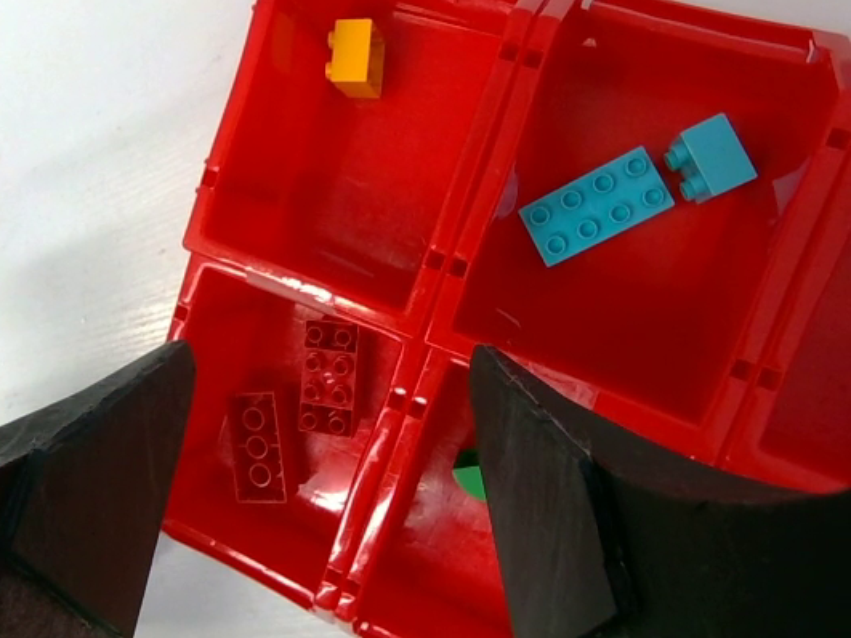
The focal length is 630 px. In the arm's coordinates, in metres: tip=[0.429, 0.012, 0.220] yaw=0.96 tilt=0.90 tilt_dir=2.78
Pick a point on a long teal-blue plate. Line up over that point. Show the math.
Long teal-blue plate: pixel (598, 204)
Where the gripper would land: (426, 321)
Error right in the picture ≈ 0.070 m
Error up in the picture ≈ 0.052 m
Picture right, in the arm's axes = (cos(yaw), sin(yaw)) = (cos(0.96), sin(0.96)) = (0.574, 0.819)
Picture up, in the arm's axes = (-sin(yaw), cos(yaw)) = (-0.819, 0.574)
Move = error right × picture right + error up × picture up = 0.070 × (0.574, 0.819) + 0.052 × (-0.819, 0.574) = (-0.002, 0.087) m
Goal = tip + move = (0.429, 0.012) + (-0.002, 0.087) = (0.427, 0.099) m
Length of the move = √((-0.002)² + 0.087²) = 0.087 m
Lined up before the move (within 0.02 m)? 0.087 ≥ 0.02, so no
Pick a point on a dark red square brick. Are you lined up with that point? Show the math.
Dark red square brick: pixel (330, 375)
Where the gripper would land: (426, 321)
Error right in the picture ≈ -0.066 m
Error up in the picture ≈ -0.036 m
Picture right, in the arm's axes = (cos(yaw), sin(yaw)) = (cos(0.96), sin(0.96)) = (0.574, 0.819)
Picture up, in the arm's axes = (-sin(yaw), cos(yaw)) = (-0.819, 0.574)
Move = error right × picture right + error up × picture up = -0.066 × (0.574, 0.819) + (-0.036) × (-0.819, 0.574) = (-0.008, -0.075) m
Goal = tip + move = (0.429, 0.012) + (-0.008, -0.075) = (0.421, -0.063) m
Length of the move = √((-0.008)² + (-0.075)²) = 0.075 m
Lined up (within 0.02 m)? 0.075 ≥ 0.02, so no
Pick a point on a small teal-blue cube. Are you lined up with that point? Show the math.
Small teal-blue cube: pixel (707, 159)
Where the gripper would land: (426, 321)
Error right in the picture ≈ 0.114 m
Error up in the picture ≈ 0.069 m
Picture right, in the arm's axes = (cos(yaw), sin(yaw)) = (cos(0.96), sin(0.96)) = (0.574, 0.819)
Picture up, in the arm's axes = (-sin(yaw), cos(yaw)) = (-0.819, 0.574)
Move = error right × picture right + error up × picture up = 0.114 × (0.574, 0.819) + 0.069 × (-0.819, 0.574) = (0.009, 0.133) m
Goal = tip + move = (0.429, 0.012) + (0.009, 0.133) = (0.438, 0.145) m
Length of the move = √(0.009² + 0.133²) = 0.133 m
Lined up (within 0.02 m)? 0.133 ≥ 0.02, so no
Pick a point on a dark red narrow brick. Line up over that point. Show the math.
Dark red narrow brick: pixel (255, 448)
Where the gripper would land: (426, 321)
Error right in the picture ≈ -0.113 m
Error up in the picture ≈ -0.081 m
Picture right, in the arm's axes = (cos(yaw), sin(yaw)) = (cos(0.96), sin(0.96)) = (0.574, 0.819)
Picture up, in the arm's axes = (-sin(yaw), cos(yaw)) = (-0.819, 0.574)
Move = error right × picture right + error up × picture up = -0.113 × (0.574, 0.819) + (-0.081) × (-0.819, 0.574) = (0.001, -0.139) m
Goal = tip + move = (0.429, 0.012) + (0.001, -0.139) = (0.430, -0.127) m
Length of the move = √(0.001² + (-0.139)²) = 0.139 m
Lined up before the move (within 0.02 m)? 0.139 ≥ 0.02, so no
